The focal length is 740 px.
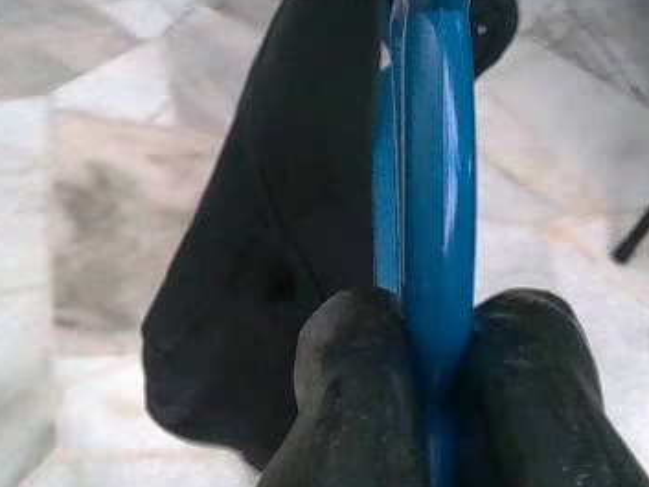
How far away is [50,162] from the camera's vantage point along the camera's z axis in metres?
0.98

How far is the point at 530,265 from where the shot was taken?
36.01 inches

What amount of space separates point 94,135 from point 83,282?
0.718ft

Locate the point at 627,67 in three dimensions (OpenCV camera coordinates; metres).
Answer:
(0.461, -0.267, 1.101)

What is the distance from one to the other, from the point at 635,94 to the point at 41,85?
84.6cm

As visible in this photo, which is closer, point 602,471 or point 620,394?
point 602,471

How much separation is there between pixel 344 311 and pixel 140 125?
3.187 ft

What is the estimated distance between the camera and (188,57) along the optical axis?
3.527ft

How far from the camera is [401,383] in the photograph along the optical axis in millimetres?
74

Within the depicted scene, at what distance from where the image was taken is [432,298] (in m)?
0.09

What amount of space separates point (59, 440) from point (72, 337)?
0.12 metres

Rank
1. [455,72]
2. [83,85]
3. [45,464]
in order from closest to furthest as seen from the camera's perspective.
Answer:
[455,72]
[45,464]
[83,85]

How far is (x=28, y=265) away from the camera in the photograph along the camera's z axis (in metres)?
0.90

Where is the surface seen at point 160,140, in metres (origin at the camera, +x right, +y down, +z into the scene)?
(-0.215, -0.135, 1.000)

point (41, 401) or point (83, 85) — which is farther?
point (83, 85)

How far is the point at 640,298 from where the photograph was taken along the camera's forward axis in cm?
89.4

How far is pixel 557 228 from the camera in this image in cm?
94.4

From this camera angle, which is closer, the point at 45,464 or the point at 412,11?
the point at 412,11

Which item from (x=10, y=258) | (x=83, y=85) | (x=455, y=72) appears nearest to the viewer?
(x=455, y=72)

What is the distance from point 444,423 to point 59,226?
35.96 inches

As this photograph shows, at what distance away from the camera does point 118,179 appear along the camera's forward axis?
96.8 centimetres

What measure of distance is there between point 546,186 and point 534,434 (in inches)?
37.86

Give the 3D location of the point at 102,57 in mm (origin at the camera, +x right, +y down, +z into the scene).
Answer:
(-310, -258, 1069)
